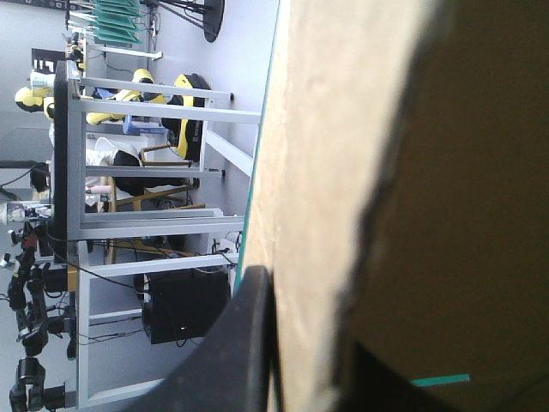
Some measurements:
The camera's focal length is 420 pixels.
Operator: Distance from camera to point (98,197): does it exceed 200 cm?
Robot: Yes.
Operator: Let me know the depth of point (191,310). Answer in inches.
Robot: Depth: 85.1 in.
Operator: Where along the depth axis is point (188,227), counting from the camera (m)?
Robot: I'd estimate 1.763 m.
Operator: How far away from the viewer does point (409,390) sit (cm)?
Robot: I'd say 6.2 cm.
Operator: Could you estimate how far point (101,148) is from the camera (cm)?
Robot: Looks like 346.1 cm.
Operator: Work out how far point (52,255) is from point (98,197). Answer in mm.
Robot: I'd say 1579 mm.
